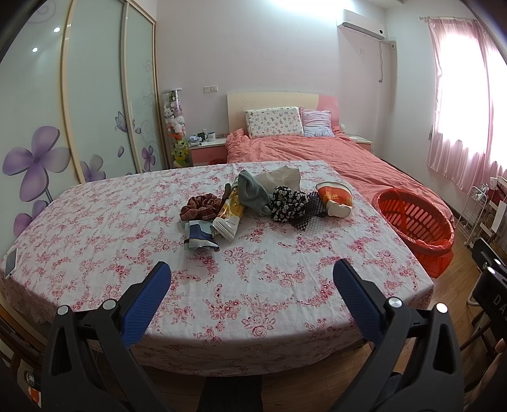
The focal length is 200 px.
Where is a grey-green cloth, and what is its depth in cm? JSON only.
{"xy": [252, 195], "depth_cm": 38.8}
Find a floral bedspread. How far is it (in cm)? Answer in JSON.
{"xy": [259, 305], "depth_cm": 23.4}
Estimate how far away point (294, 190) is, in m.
0.46
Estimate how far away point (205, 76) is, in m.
2.01
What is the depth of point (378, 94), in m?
2.32
